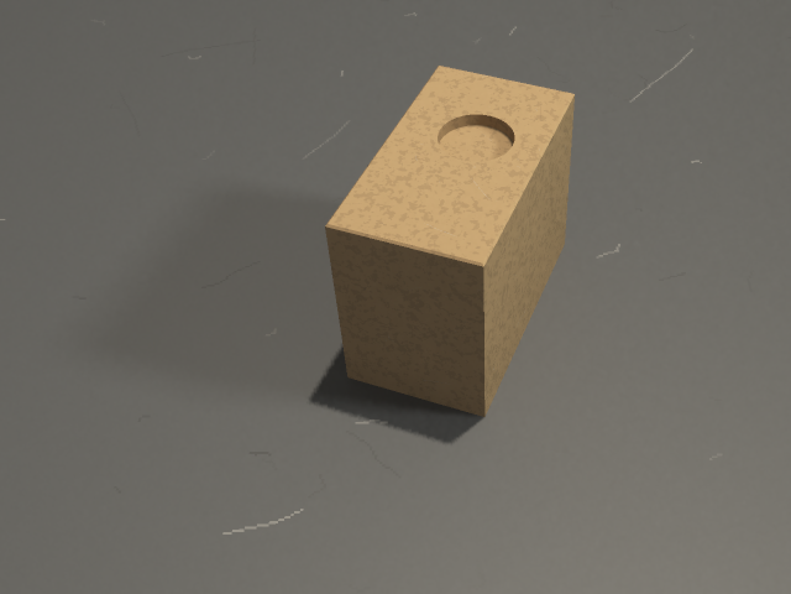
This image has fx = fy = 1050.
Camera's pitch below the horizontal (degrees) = 46
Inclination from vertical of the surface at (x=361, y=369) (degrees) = 0
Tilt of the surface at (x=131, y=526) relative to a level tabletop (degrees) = 0
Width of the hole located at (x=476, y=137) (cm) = 2
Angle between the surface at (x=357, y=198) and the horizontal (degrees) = 0
